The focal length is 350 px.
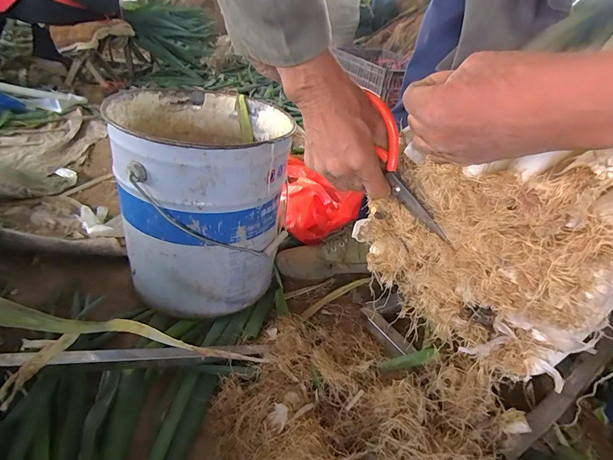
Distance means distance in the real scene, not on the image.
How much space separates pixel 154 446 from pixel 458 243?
42.2 cm

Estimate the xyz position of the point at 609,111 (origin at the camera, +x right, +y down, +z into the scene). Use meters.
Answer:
(0.170, -0.066, 0.190)

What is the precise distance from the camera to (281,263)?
735mm

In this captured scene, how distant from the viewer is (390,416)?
41.8 cm

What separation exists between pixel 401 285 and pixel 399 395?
139 mm

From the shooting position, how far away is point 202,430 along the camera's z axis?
445mm

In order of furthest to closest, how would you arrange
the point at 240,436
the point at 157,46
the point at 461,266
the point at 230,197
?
the point at 157,46 → the point at 230,197 → the point at 240,436 → the point at 461,266

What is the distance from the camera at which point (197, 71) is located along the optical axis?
6.251 feet

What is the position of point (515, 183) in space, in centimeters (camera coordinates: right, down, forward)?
(16.5, -3.7, 27.0)

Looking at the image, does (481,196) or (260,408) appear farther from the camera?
(260,408)

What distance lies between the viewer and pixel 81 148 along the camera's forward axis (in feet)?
3.452

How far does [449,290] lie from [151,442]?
0.404 meters

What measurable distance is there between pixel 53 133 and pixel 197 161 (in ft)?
2.938

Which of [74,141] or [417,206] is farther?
[74,141]

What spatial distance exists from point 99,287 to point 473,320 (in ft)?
1.956

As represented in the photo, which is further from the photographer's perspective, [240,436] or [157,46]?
[157,46]

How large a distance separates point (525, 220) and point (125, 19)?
1.769m

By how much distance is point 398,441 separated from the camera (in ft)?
1.285

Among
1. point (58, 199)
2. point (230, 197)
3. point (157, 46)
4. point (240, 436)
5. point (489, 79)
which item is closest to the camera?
point (489, 79)

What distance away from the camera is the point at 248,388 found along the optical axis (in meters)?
0.481

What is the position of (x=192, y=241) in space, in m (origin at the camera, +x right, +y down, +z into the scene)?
(-0.168, 0.017, 0.518)

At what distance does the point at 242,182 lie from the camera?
19.27 inches

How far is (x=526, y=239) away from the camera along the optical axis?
0.286m
